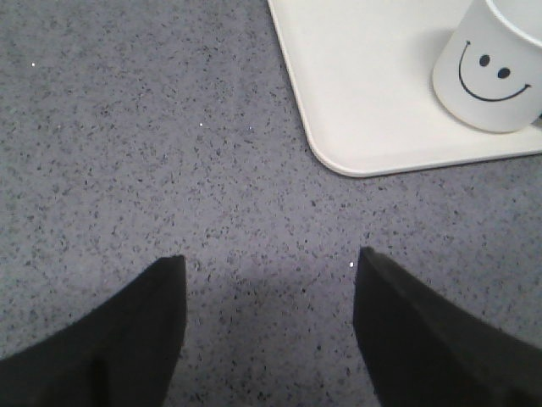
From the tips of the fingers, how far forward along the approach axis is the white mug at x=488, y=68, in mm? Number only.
187

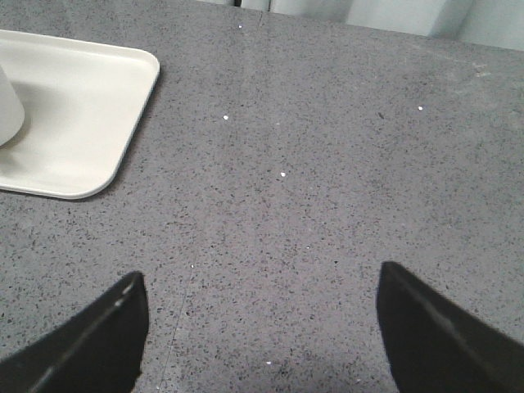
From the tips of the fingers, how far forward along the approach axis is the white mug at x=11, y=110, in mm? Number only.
297

